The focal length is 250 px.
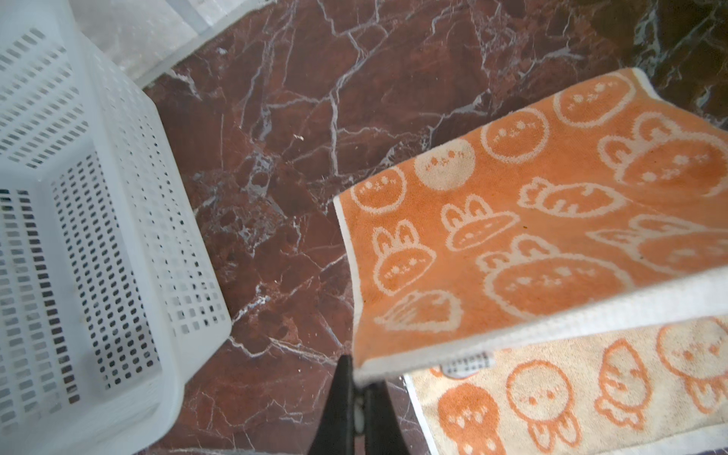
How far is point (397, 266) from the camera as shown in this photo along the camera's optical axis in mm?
208

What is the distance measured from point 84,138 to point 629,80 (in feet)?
1.838

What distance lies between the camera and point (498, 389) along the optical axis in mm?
217

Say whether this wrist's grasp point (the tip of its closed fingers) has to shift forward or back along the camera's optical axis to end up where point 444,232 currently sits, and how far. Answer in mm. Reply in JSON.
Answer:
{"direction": "forward", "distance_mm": 120}

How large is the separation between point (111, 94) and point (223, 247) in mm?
157

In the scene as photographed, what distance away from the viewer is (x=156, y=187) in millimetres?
230

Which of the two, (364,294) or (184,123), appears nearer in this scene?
(364,294)

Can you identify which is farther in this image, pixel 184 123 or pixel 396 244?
pixel 184 123

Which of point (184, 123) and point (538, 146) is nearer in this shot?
point (538, 146)

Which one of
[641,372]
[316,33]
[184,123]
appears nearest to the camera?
[641,372]

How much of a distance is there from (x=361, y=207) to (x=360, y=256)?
0.042m

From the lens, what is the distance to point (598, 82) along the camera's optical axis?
20.5 centimetres

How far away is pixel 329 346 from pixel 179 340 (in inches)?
4.82

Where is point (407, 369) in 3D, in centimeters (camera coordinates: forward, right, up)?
(8.7, 1.5, -4.5)

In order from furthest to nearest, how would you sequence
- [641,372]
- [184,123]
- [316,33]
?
[184,123], [316,33], [641,372]

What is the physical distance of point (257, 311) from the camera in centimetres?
26.5

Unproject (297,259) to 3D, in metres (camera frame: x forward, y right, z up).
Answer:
(0.260, -0.066, -0.032)

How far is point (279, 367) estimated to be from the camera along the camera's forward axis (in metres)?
0.256

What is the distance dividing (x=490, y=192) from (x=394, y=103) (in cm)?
12.1

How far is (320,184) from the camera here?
261mm

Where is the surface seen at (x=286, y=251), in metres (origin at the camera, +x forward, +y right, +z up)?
(0.263, -0.079, -0.024)

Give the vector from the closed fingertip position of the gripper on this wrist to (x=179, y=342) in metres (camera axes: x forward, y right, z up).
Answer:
(0.086, -0.129, -0.026)

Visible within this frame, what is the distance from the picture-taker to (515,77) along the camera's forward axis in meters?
0.231

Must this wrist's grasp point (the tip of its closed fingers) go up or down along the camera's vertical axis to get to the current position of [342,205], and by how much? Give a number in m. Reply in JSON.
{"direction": "up", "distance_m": 0.069}

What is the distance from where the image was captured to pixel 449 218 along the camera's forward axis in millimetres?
216

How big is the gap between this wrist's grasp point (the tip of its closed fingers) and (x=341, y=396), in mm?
22

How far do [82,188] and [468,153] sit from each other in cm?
44.6
